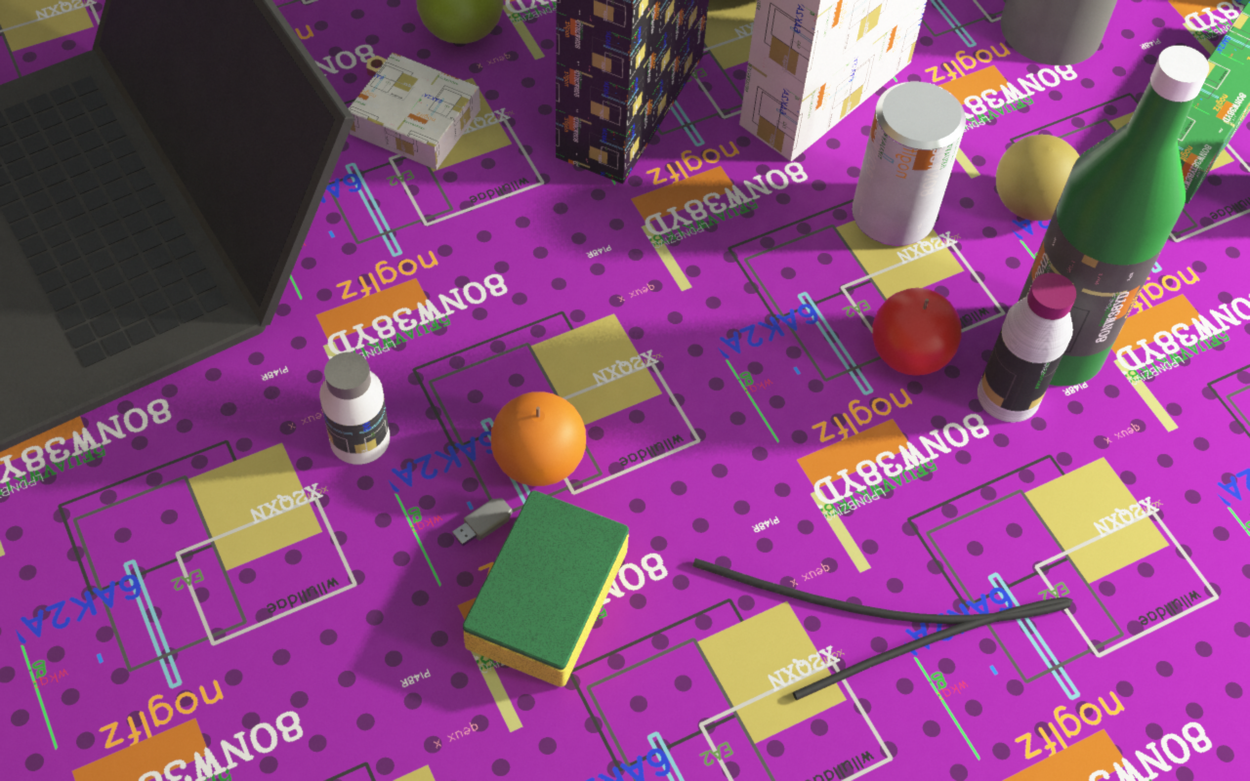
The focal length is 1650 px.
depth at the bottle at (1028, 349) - 113 centimetres
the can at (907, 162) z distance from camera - 121 centimetres
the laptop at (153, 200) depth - 127 centimetres
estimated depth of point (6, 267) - 124 centimetres
